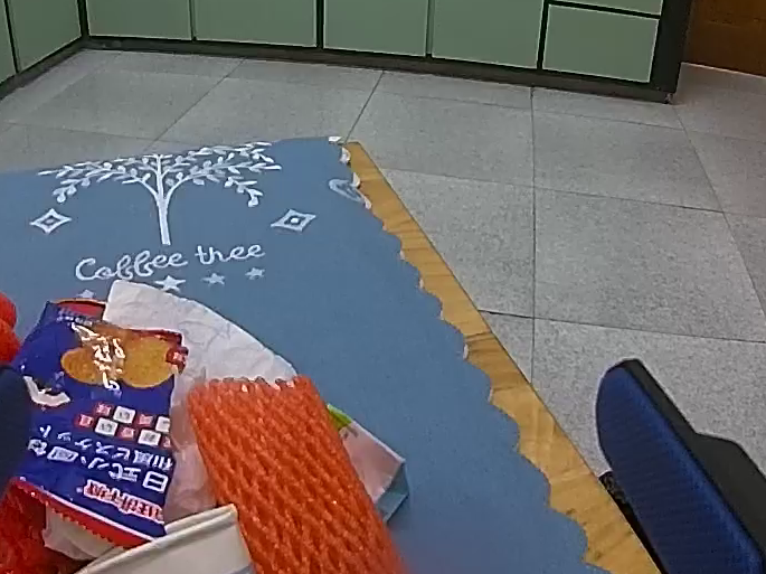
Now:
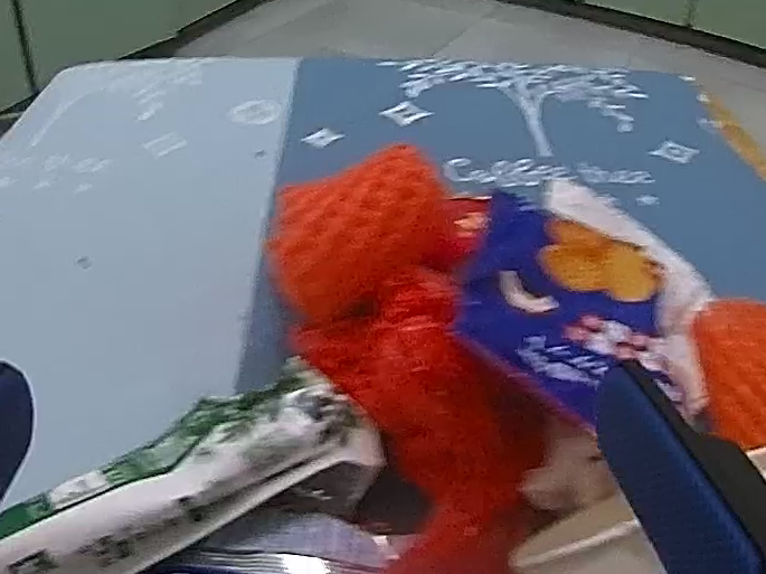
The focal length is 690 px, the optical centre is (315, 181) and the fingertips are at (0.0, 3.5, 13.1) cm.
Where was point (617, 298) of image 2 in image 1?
[132, 386]
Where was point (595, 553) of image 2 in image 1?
out of view
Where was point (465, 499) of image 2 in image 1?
[0, 554]
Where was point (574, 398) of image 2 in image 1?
[51, 476]
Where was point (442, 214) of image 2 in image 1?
out of view
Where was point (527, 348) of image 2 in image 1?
[37, 438]
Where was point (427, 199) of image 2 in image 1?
out of view
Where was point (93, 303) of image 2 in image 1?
out of view
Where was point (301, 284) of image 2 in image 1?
out of view
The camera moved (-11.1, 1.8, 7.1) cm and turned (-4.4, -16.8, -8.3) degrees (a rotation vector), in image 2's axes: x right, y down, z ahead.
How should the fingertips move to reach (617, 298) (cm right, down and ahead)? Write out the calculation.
Same point in image 1: (132, 386)
Lens distortion: too large to triangulate
Estimated depth ≈ 22.3 cm
Right of the camera ≈ 10.6 cm
Down from the camera ≈ 4.1 cm
Offset = (right, down, depth) − fingertips = (10.6, 4.1, 22.3) − (0.0, 3.5, 13.1) = (10.6, 0.6, 9.2) cm
Is that point where the fingertips would close? no
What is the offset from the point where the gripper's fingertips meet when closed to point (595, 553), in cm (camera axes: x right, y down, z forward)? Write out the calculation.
Same point in image 1: out of view, so can't triangulate
Estimated depth ≈ 14.8 cm
Right of the camera ≈ 7.2 cm
Down from the camera ≈ 9.6 cm
Offset = (right, down, depth) − fingertips = (7.2, 9.6, 14.8) − (0.0, 3.5, 13.1) = (7.2, 6.1, 1.7) cm
Is that point where the fingertips would close? no
